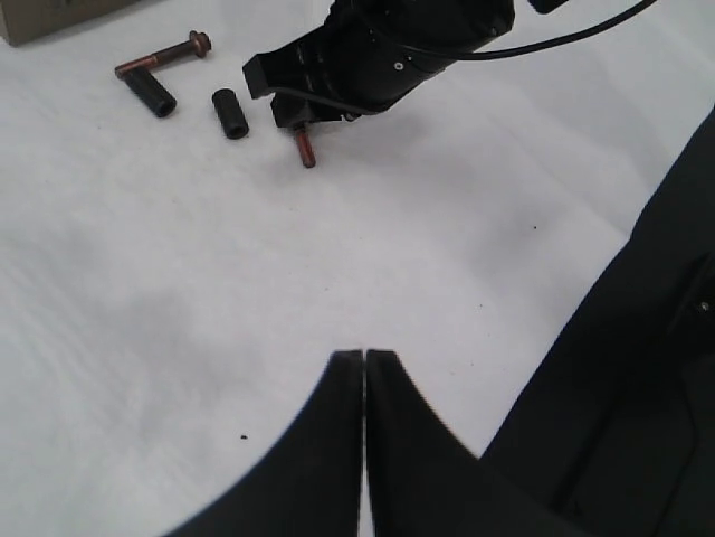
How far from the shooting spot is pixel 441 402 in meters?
0.384

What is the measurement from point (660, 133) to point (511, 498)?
0.665m

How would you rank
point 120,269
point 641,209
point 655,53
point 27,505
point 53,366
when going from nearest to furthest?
point 27,505
point 53,366
point 120,269
point 641,209
point 655,53

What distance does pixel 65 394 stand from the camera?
0.307 metres

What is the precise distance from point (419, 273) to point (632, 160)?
1.019ft

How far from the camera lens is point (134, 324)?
336 millimetres

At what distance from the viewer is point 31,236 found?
1.110 feet

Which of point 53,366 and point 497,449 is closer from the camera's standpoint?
point 53,366

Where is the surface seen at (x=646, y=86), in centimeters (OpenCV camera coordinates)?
(34.2, -18.7, 66.2)

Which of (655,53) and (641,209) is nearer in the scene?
(641,209)

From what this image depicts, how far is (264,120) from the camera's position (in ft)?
1.444

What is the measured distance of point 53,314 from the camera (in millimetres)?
323

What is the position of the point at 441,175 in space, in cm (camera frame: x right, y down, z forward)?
(7.3, -6.1, 48.2)

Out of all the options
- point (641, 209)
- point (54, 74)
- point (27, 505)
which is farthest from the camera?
point (641, 209)

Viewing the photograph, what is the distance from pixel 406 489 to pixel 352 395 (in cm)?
2.8

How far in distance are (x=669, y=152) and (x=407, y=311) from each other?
0.402 metres

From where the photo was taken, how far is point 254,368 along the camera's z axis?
0.349 meters

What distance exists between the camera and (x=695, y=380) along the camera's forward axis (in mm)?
469

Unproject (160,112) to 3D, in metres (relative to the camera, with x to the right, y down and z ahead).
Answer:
(-0.144, -0.096, 0.405)

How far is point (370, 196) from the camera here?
444 millimetres

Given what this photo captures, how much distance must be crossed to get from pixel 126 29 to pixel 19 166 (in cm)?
14.5

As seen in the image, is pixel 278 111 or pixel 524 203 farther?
pixel 524 203

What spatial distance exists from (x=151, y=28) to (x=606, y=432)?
18.45 inches
